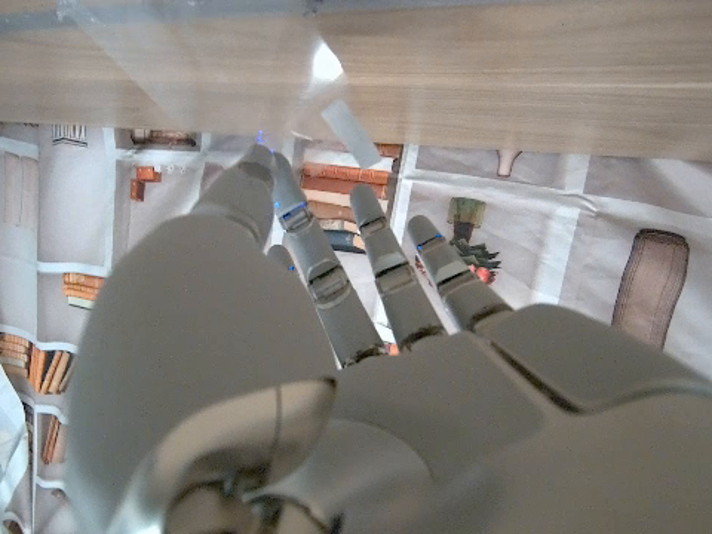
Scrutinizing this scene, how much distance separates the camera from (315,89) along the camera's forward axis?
29.7 cm

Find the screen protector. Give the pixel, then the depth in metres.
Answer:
(325, 67), 0.254 metres

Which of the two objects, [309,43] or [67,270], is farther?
[67,270]

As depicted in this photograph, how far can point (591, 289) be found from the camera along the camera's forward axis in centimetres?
42.1

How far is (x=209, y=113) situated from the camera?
384mm

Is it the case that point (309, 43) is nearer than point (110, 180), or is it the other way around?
point (309, 43)

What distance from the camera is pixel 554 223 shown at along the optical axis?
16.69 inches

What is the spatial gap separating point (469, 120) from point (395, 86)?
96 mm

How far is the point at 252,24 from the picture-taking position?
8.08 inches

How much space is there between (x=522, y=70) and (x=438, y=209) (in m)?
0.21

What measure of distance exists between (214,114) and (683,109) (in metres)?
0.43

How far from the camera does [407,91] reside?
286 mm

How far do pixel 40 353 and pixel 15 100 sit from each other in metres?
0.47

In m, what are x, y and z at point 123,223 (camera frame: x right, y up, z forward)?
(-0.422, 0.073, 0.547)

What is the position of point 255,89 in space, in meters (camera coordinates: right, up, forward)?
(-0.096, 0.154, 0.307)

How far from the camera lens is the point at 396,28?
0.667 feet

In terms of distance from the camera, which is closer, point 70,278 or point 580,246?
point 580,246

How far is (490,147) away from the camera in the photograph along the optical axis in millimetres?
418
